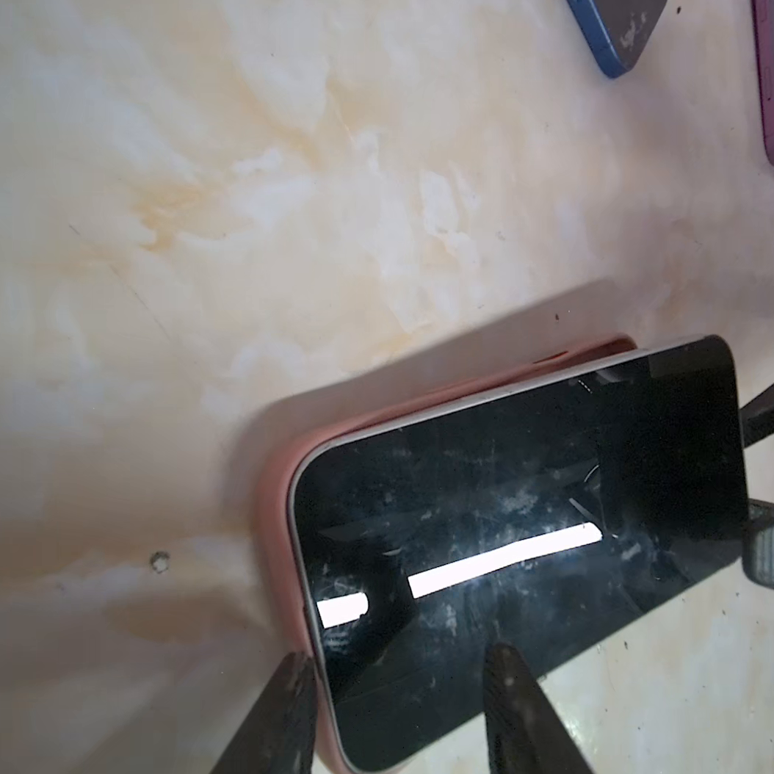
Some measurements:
(1) From the viewpoint of someone looking out from the camera, is the phone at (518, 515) on their right or left?
Solution: right
(2) Suppose the image is mirrored across its vertical midline. Is the phone then right or left of centre?
Solution: left
